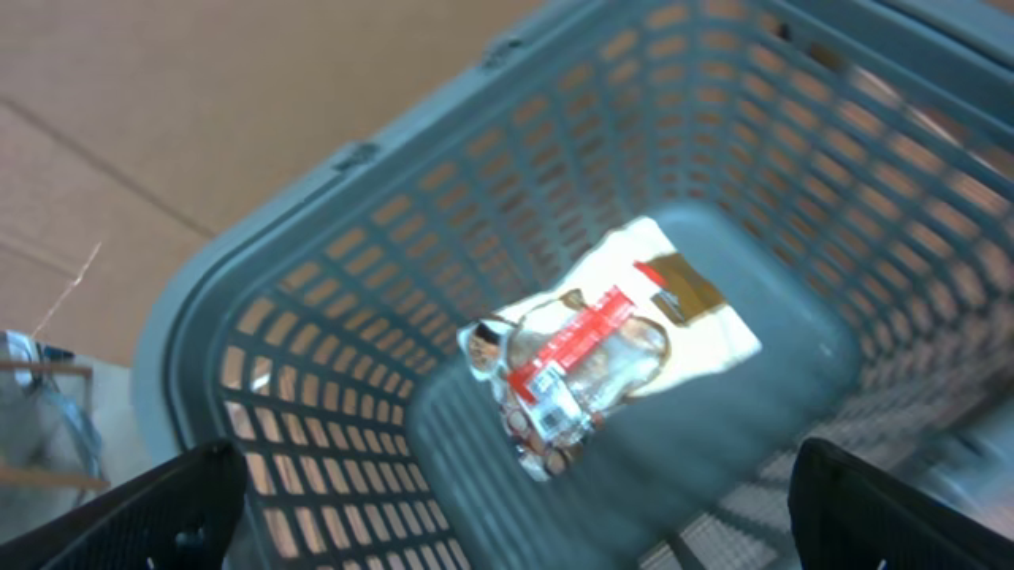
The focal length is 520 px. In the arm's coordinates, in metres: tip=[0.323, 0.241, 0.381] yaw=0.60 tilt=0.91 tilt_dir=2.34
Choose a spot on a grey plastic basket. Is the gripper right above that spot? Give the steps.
Grey plastic basket: pixel (786, 124)
Spot straight below the gripper: (602, 512)
Error right in the picture ≈ 0.147 m
Error up in the picture ≈ 0.235 m
Picture right, in the arm's axes = (cos(yaw), sin(yaw)) = (cos(0.60), sin(0.60)) = (0.825, 0.565)
Picture up, in the arm's axes = (-sin(yaw), cos(yaw)) = (-0.565, 0.825)
Move = error right · picture right + error up · picture up = 0.147 · (0.825, 0.565) + 0.235 · (-0.565, 0.825) = (-0.011, 0.277) m
Goal = tip + move = (0.323, 0.241) + (-0.011, 0.277) = (0.312, 0.518) m
Distance to move = √((-0.011)² + 0.277²) = 0.277 m
Lined up (within 0.02 m)? 0.277 ≥ 0.02, so no
